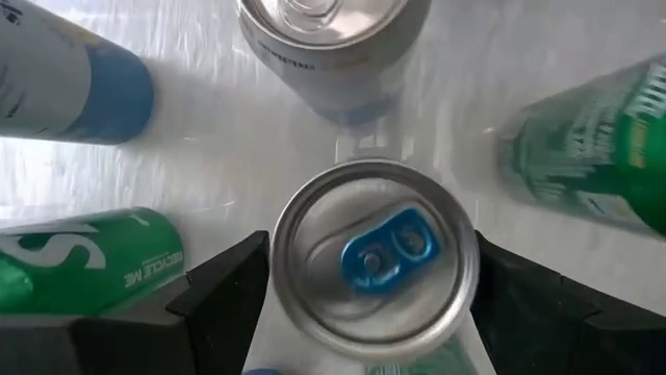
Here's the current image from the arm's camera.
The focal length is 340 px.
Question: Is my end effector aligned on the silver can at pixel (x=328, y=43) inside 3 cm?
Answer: No

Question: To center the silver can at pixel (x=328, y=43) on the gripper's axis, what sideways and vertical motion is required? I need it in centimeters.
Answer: Move 1.2 cm to the left and 6.3 cm up.

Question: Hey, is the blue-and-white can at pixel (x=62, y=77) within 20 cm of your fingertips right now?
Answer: Yes

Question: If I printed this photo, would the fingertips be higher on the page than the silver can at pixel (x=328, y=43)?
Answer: No.

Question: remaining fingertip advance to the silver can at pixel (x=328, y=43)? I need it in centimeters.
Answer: 1.3 cm from the fingertips.

